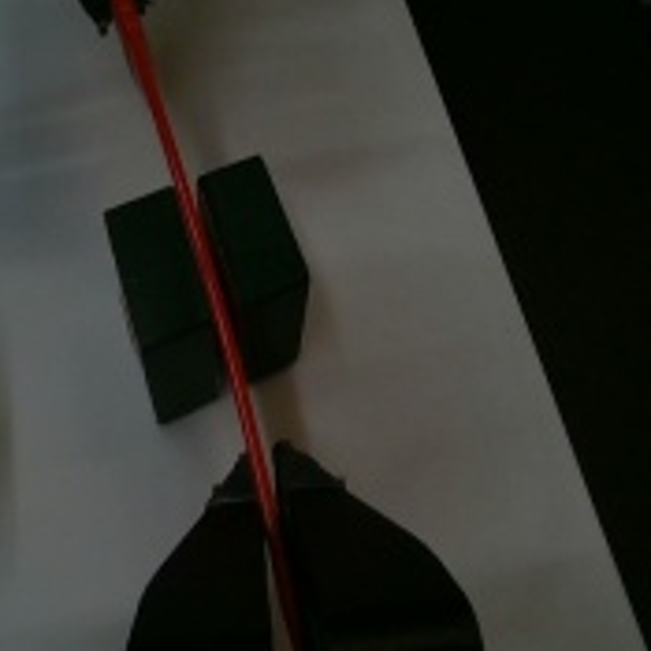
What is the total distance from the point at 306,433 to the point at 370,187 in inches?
2.60

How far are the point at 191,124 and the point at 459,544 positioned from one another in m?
0.127

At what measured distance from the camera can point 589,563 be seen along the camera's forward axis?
5.83 inches

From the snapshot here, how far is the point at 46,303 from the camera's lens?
0.162 metres

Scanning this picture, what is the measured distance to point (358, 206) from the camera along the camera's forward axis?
0.598 ft

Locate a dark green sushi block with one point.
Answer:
(258,262)

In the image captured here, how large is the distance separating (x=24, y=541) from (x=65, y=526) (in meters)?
0.010

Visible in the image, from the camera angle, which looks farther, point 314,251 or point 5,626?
point 314,251

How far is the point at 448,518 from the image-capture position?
14.7cm

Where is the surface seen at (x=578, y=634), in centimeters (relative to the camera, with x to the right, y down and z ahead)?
(6.1, 5.6, 14.1)

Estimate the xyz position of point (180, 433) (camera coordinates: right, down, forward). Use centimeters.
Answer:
(-3.9, 2.2, 15.1)

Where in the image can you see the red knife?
(139,57)

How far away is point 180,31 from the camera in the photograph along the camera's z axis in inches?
8.07

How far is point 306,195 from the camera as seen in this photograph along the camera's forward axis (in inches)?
7.15

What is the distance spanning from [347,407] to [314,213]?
4.9 centimetres

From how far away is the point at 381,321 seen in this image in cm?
16.7

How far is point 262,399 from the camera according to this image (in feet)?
0.506
